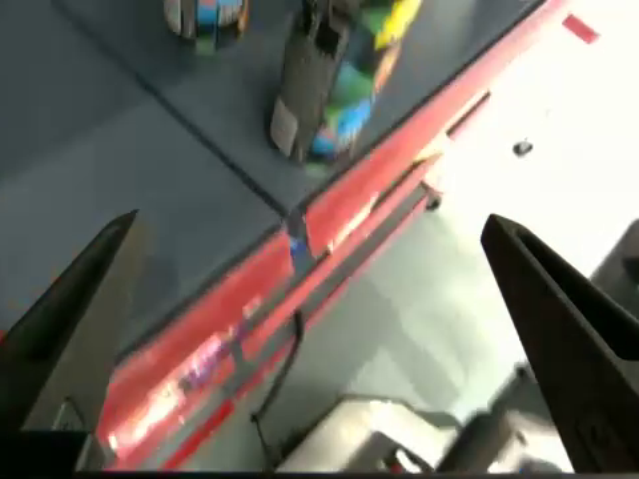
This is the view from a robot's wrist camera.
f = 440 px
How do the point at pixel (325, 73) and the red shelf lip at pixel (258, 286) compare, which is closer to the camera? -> The point at pixel (325, 73)
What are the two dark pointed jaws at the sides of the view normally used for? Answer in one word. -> Gripping
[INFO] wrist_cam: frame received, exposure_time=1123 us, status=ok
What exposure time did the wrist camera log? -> 1123 us
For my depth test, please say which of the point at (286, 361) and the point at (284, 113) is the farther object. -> The point at (286, 361)
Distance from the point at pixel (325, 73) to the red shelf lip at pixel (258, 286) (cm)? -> 14.2cm
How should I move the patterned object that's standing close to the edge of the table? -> Grip it firmly, lift away from the edge
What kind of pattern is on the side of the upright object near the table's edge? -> Multicoloured patches
